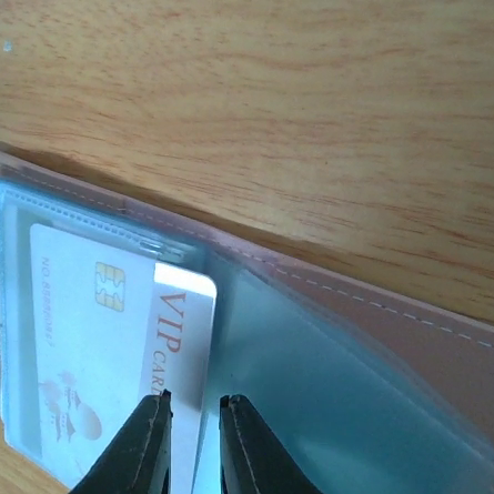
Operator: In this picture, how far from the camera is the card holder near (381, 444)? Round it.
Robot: 3 inches
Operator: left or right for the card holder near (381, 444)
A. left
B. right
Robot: B.
